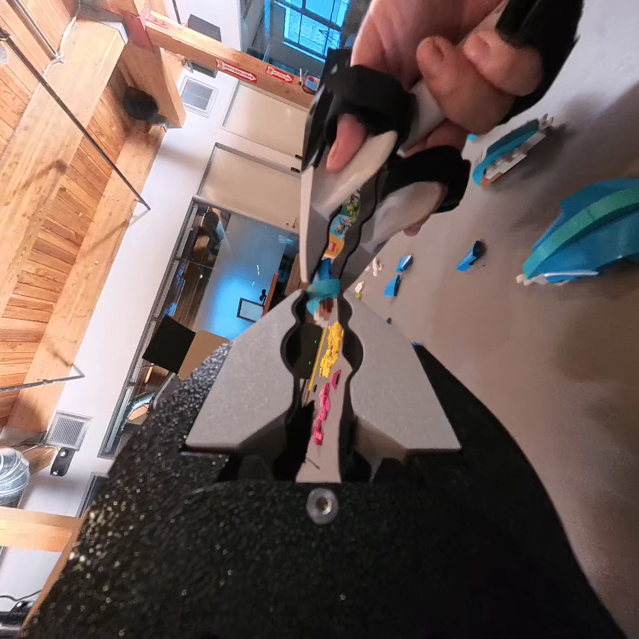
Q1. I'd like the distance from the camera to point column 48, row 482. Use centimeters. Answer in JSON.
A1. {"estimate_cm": 321.7}

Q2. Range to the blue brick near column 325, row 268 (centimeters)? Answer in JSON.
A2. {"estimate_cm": 14.6}

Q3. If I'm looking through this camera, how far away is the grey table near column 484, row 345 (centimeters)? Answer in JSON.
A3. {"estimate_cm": 15.3}

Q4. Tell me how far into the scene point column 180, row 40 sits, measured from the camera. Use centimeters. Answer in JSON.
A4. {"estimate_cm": 279.5}

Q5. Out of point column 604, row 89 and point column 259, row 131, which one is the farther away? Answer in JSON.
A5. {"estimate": "point column 259, row 131"}

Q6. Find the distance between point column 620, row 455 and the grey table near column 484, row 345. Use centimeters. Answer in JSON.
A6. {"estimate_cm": 7.2}

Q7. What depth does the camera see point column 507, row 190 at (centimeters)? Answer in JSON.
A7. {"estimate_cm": 17.1}

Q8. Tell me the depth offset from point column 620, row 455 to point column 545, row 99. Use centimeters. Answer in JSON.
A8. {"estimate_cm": 7.6}

